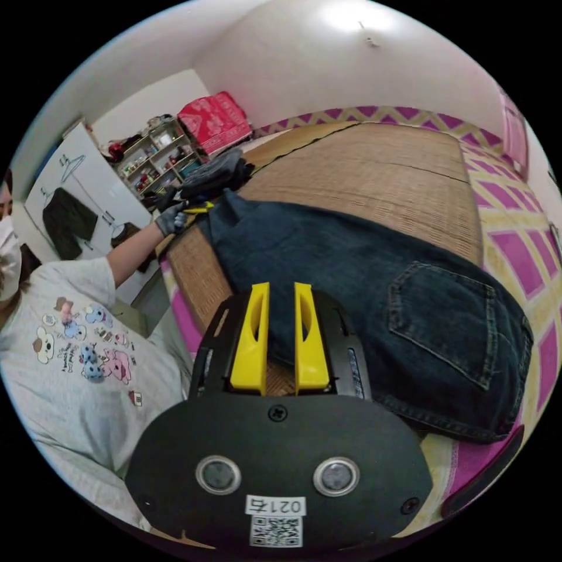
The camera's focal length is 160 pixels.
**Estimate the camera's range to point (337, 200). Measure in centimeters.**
34.3 centimeters

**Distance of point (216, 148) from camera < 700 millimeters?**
nope

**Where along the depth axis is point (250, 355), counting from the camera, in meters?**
0.070 meters

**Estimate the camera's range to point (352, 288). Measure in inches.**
8.3 inches

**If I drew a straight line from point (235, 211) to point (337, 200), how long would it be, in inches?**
11.8 inches

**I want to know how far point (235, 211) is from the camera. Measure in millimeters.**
465 millimeters

